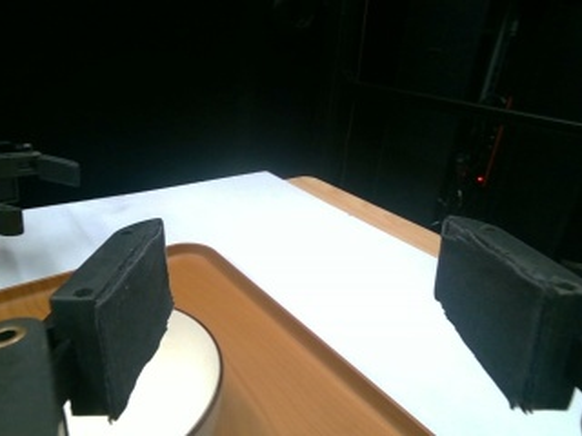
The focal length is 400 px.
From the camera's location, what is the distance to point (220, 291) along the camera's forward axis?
0.36 m

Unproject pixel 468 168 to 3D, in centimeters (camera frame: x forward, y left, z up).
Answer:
(193.4, -84.5, 24.0)

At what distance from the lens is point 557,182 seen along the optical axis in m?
1.56

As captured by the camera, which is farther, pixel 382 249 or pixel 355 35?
pixel 355 35

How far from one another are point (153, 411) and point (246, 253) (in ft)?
0.85

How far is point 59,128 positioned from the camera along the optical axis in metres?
0.99

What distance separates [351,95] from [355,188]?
1.248 ft

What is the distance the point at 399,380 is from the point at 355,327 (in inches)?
2.37

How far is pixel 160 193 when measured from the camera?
563 mm

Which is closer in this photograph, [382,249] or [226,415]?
[226,415]

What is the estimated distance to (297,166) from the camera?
5.337ft

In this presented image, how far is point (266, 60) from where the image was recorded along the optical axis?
4.454ft

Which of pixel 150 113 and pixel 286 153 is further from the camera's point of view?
pixel 286 153

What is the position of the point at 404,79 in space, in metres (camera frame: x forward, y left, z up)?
(1.488, -0.420, 0.517)

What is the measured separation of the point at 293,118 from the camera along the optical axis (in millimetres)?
1529

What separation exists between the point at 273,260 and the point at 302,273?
0.04m

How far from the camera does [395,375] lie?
299 mm
